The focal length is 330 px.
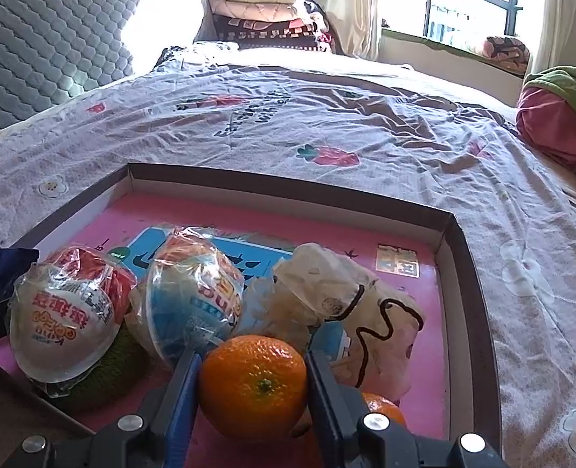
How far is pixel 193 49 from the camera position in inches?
47.00

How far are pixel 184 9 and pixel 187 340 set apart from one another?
1.634 m

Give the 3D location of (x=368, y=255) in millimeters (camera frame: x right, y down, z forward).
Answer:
(58, 15, 236)

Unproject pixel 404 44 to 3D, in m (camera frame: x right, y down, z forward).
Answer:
(0.960, -1.539, 2.241)

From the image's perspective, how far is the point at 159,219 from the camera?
264 millimetres

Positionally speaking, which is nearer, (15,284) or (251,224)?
(15,284)

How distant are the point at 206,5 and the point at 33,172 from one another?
1605 mm

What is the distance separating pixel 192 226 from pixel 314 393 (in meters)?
0.195

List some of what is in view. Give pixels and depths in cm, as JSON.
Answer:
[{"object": "blue wrapped bowl", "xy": [193, 299], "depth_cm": 12.8}, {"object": "cream bag", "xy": [344, 307], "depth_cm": 13.3}, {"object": "red-topped wrapped bowl", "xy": [67, 315], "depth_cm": 10.7}]

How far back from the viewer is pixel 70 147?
1.240 ft

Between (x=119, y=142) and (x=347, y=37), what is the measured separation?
2279 millimetres

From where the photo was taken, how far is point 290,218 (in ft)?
0.887

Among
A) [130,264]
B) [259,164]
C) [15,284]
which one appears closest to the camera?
[15,284]

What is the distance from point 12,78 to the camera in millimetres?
537

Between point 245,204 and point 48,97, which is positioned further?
point 48,97

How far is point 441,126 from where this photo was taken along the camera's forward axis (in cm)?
54.9

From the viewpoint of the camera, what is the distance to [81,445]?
0.059 m

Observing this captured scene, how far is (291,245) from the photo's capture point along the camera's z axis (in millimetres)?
241
